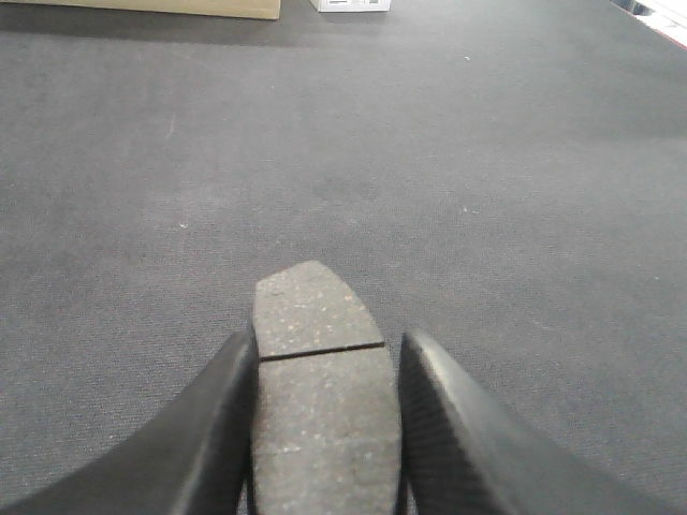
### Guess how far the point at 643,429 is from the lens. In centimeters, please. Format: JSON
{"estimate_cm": 36.5}

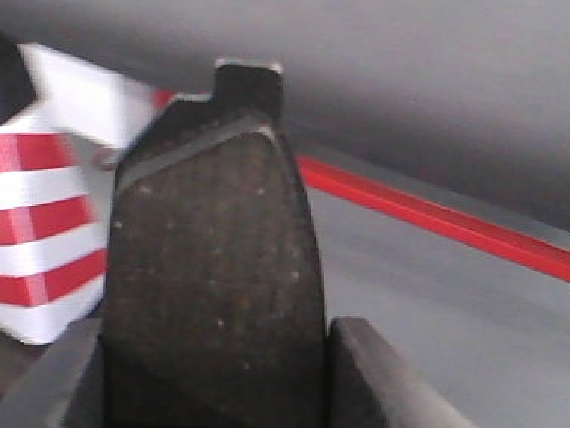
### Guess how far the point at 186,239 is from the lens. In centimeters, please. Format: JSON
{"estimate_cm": 11.4}

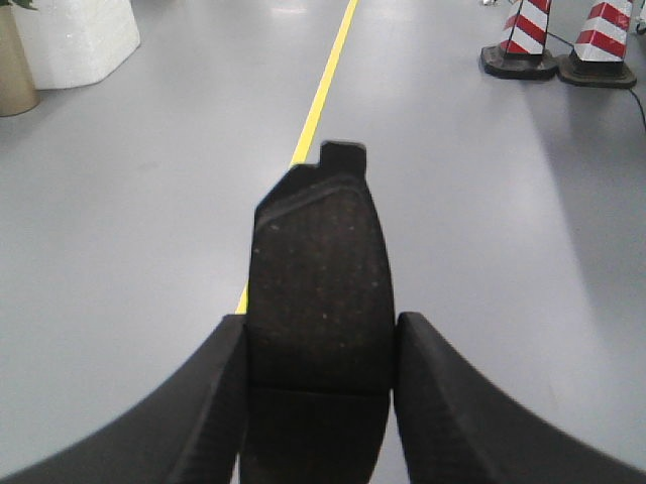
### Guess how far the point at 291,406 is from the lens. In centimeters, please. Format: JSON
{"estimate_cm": 13.0}

